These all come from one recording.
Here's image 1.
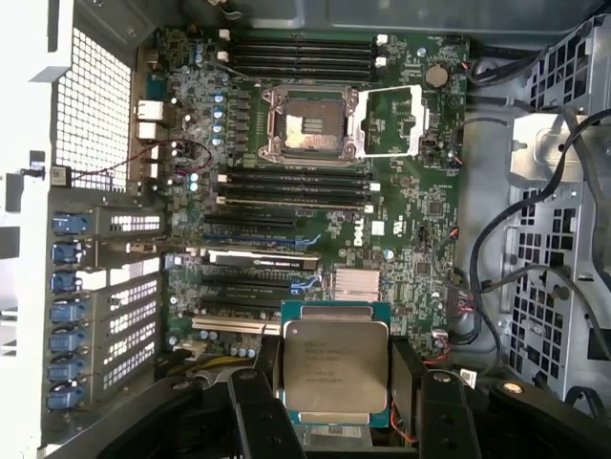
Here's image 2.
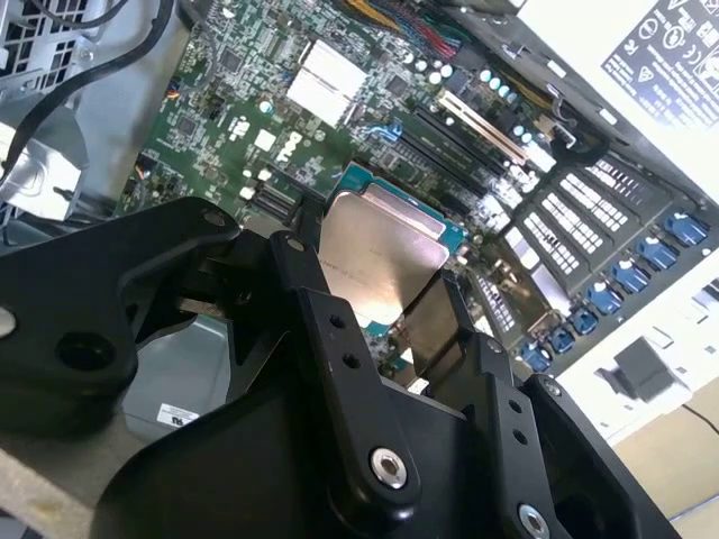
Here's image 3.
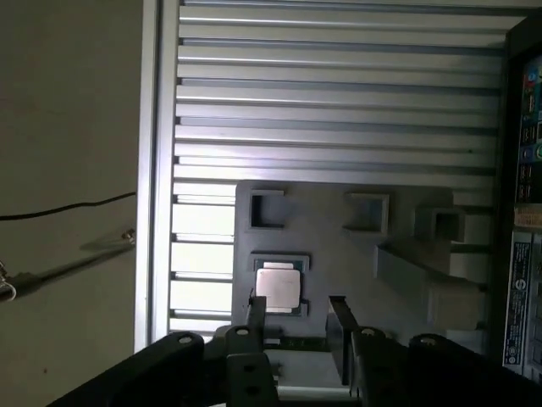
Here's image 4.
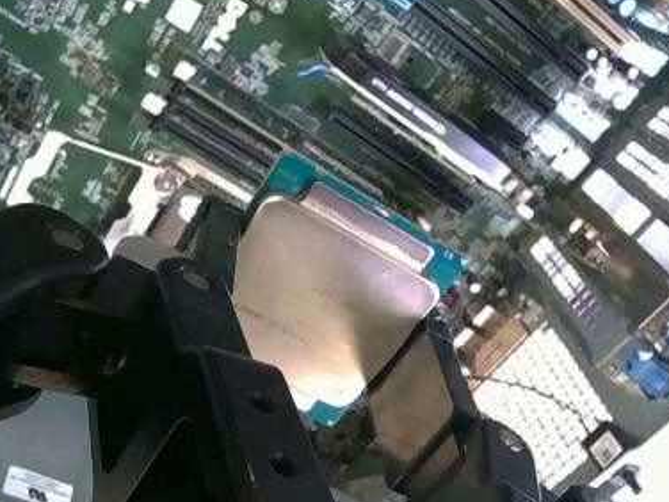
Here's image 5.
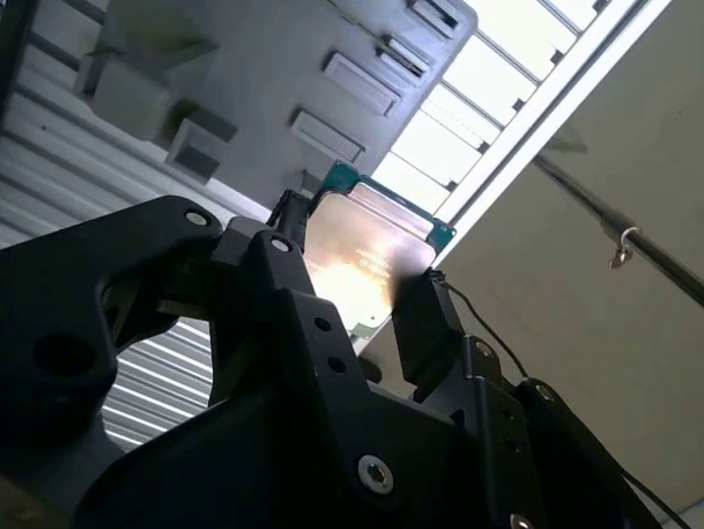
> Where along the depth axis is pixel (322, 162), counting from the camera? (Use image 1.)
0.365 m
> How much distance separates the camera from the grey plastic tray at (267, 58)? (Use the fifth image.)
0.324 m
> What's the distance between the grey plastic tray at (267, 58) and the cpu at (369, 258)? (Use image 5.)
0.239 m
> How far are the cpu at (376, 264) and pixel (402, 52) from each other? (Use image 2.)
0.224 m
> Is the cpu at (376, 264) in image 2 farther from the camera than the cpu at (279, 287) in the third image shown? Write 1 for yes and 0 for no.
0
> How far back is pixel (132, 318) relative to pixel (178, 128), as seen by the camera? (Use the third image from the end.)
0.870 m
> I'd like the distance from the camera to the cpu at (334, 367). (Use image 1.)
0.156 m
